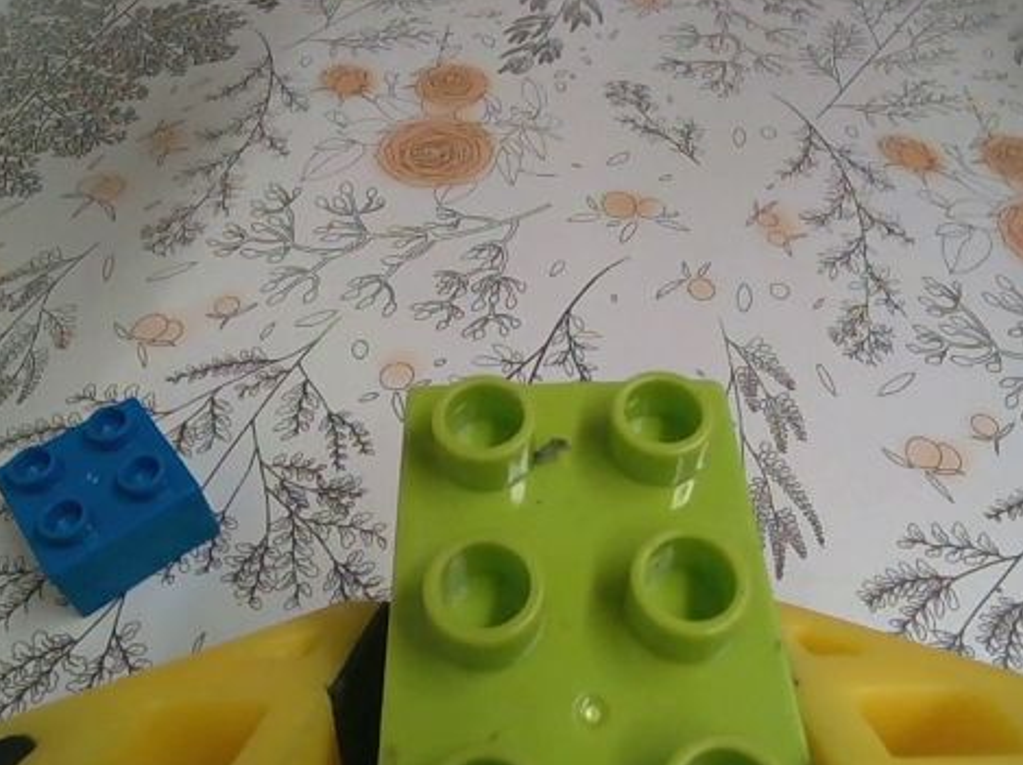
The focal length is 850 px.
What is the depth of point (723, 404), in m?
0.082
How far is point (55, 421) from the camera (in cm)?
20.6
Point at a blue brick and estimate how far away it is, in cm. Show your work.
Location: (103, 500)
Edge pixels: (66, 433), (148, 577)
Size in the image = √((148 - 66)² + (577 - 433)²) = 166 px
Real size ≈ 3.6 cm
Distance from the camera = focal length × real size / size in the image = 850 × 3.6 / 166 = 18.4 cm
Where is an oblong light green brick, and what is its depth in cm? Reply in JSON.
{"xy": [592, 624], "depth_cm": 6.8}
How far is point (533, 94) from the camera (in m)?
0.309
